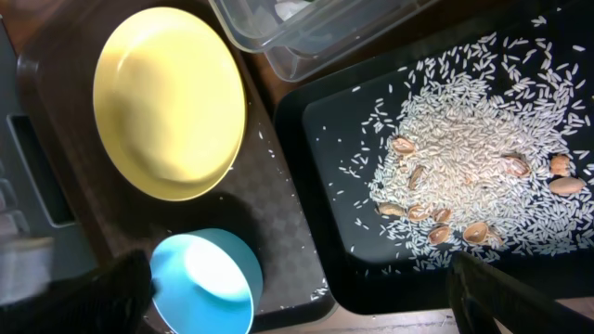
In image terms, is the black tray located at (374, 293) left of the end effector? Answer yes or no.

no

Are the gripper fingertips closer than 510 millimeters to the light blue bowl located at (205, 265)? Answer yes or no.

yes

How far into the scene is the black tray located at (374, 293), counting from the camera?

around 261 millimeters

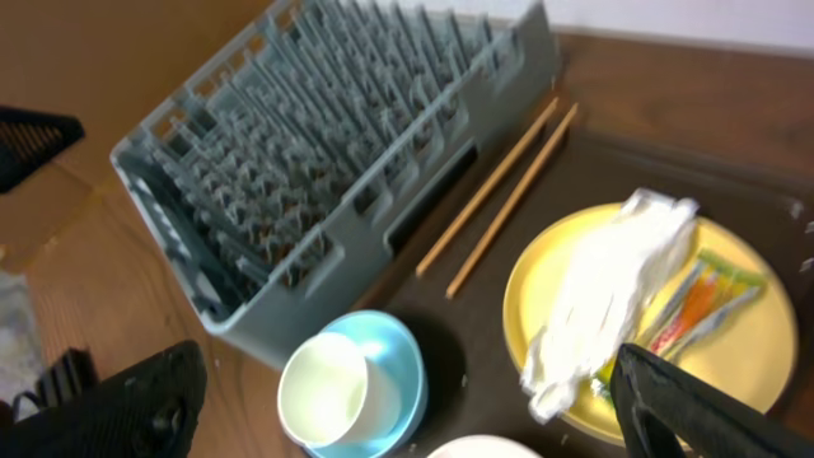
In image terms, is the yellow plate located at (742, 360) left of the end effector? Answer yes or no.

no

Are the gripper fingertips closer than 210 millimeters to the light blue bowl located at (374, 330)? Answer yes or no.

no

How far into the scene is the yellow plate located at (742, 360), counting from the camera?

around 272 millimeters

